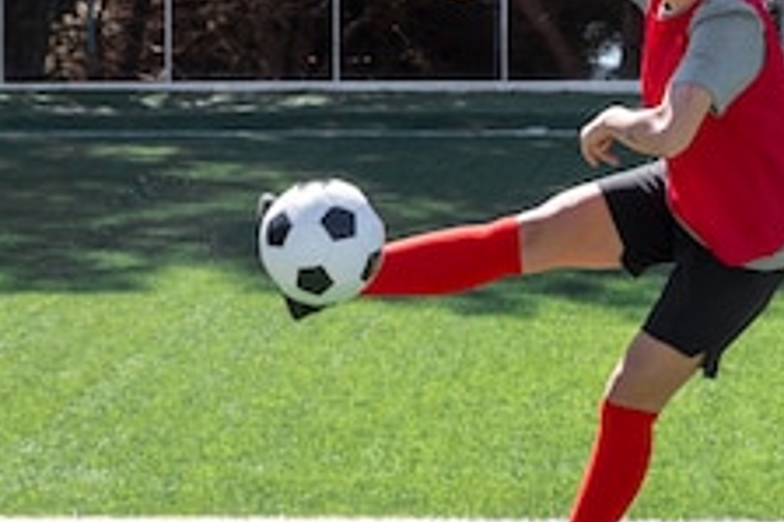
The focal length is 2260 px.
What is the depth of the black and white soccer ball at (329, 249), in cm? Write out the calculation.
Endpoints: (317, 180), (317, 313)
True span ≈ 26.1 cm
Apparent span = 313 − 180 = 133 px
Distance from the camera = focal length × true span / apparent span = 2260 × 26.1 / 133 = 443.5 cm
